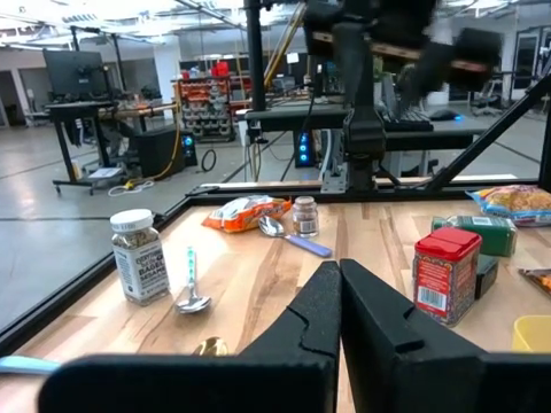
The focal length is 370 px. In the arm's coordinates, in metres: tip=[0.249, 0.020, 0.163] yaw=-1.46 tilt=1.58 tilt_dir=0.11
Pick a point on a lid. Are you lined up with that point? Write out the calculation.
Lid: pixel (132, 219)
Where the gripper would land, going straight down: below the image
Error right in the image ≈ -0.213 m
Error up in the image ≈ 0.295 m
Image right, in the arm's axes = (cos(yaw), sin(yaw)) = (cos(-1.46), sin(-1.46)) = (0.111, -0.994)
Image up, in the arm's axes = (-sin(yaw), cos(yaw)) = (0.994, 0.111)
Move = error right × image right + error up × image up = -0.213 × (0.111, -0.994) + 0.295 × (0.994, 0.111) = (0.270, 0.244) m
Goal = tip + move = (0.249, 0.020) + (0.270, 0.244) = (0.519, 0.264) m
Distance to move = √(0.270² + 0.244²) = 0.364 m
Lined up (within 0.02 m)? 0.364 ≥ 0.02, so no
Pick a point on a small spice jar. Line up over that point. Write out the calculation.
Small spice jar: pixel (137, 244)
Where the gripper would land, going straight down: below the image
Error right in the image ≈ -0.212 m
Error up in the image ≈ 0.291 m
Image right, in the arm's axes = (cos(yaw), sin(yaw)) = (cos(-1.46), sin(-1.46)) = (0.111, -0.994)
Image up, in the arm's axes = (-sin(yaw), cos(yaw)) = (0.994, 0.111)
Move = error right × image right + error up × image up = -0.212 × (0.111, -0.994) + 0.291 × (0.994, 0.111) = (0.266, 0.243) m
Goal = tip + move = (0.249, 0.020) + (0.266, 0.243) = (0.515, 0.263) m
Distance to move = √(0.266² + 0.243²) = 0.360 m
Lined up already (within 0.02 m)? 0.360 ≥ 0.02, so no
